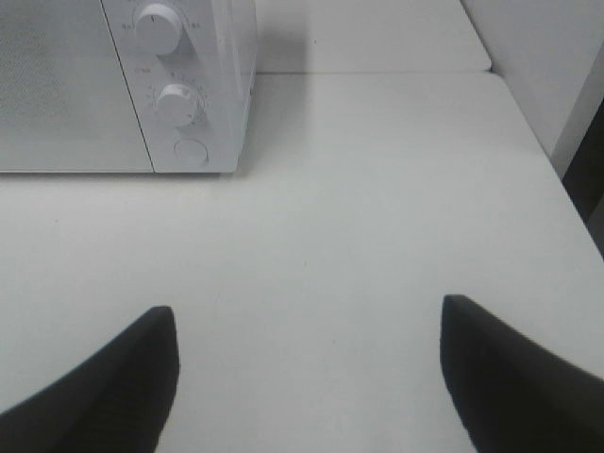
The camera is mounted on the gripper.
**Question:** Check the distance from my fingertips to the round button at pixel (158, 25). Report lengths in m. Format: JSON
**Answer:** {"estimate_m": 0.353}

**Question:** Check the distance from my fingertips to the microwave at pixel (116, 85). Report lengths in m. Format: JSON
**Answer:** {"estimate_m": 0.404}

